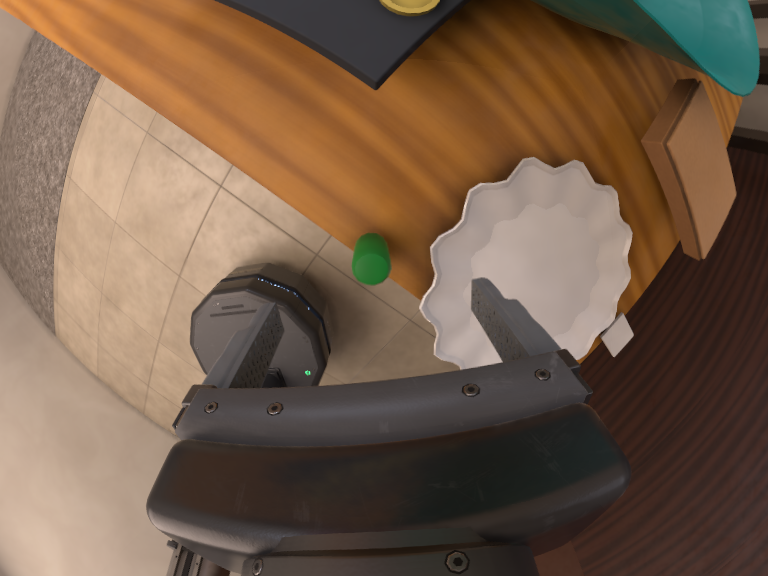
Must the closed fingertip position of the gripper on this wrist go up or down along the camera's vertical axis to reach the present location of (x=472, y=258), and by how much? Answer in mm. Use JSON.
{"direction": "up", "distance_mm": 39}

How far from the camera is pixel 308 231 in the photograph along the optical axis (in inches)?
39.48

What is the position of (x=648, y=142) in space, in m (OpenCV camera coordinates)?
(0.255, -0.140, 0.174)

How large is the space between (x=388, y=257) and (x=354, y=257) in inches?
1.04

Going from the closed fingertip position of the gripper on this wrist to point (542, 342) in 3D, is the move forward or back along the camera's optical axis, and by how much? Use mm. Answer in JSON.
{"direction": "back", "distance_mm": 65}

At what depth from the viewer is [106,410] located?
1207mm

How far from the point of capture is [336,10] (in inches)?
4.99

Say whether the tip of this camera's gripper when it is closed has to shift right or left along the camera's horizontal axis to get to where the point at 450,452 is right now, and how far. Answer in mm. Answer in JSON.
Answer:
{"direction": "right", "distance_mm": 19}

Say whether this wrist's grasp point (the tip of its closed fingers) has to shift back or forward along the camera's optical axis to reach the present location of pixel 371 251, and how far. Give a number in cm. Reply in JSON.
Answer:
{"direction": "forward", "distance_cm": 5.8}

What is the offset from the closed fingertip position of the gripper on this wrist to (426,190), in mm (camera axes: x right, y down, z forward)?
(44, -99, 91)

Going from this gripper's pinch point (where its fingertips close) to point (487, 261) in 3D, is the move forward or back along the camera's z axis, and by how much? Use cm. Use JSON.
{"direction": "forward", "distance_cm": 11.7}

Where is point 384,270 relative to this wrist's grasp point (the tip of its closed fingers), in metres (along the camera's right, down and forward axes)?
(0.006, -0.024, 0.062)

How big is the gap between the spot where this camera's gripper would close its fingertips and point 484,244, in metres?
0.158

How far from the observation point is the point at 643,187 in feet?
0.826

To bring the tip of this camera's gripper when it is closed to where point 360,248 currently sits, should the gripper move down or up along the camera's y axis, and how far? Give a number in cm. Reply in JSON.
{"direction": "up", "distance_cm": 4.2}

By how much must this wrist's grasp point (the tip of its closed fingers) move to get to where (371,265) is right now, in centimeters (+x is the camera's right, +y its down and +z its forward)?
(-0.4, -2.7, 6.0)

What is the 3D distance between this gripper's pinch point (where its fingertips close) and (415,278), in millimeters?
134

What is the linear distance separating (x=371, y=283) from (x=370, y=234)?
0.056 m

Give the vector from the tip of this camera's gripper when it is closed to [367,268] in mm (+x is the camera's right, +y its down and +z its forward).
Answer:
(-7, -25, 61)

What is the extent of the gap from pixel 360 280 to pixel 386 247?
1.64 inches
